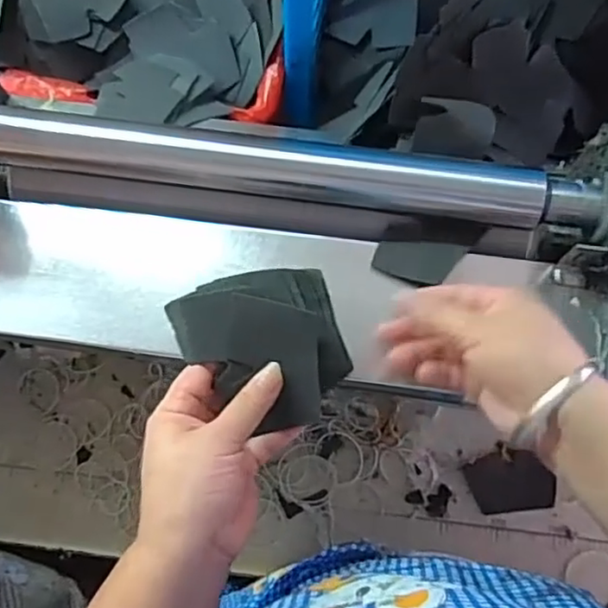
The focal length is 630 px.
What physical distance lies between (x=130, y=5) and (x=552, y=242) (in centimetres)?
43.9

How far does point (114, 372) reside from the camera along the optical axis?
61.1 cm

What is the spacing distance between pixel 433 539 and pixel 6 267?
44.9 centimetres

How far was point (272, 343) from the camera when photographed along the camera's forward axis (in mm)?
366

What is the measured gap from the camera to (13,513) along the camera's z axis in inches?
22.59

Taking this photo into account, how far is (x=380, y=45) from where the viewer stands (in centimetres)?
58.9

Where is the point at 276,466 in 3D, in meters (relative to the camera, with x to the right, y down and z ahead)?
(-0.026, 0.150, 0.585)

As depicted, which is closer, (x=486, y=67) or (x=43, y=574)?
(x=486, y=67)

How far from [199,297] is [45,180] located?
20.1 cm

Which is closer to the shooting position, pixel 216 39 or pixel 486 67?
pixel 486 67

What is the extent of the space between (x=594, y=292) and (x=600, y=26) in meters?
0.27

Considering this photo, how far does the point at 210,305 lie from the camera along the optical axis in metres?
0.37

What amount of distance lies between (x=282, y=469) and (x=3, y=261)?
0.31m

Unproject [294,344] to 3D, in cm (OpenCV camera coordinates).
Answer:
(-0.6, 2.3, 36.5)

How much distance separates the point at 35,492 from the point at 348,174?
40.4 cm

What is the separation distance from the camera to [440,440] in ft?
1.95

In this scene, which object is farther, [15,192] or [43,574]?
[43,574]

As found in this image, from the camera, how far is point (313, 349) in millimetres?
364

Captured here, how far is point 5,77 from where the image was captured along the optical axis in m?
0.56

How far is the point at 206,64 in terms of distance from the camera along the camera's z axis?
1.939 feet

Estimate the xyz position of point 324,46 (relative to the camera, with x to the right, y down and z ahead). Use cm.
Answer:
(1.9, -25.2, 61.4)
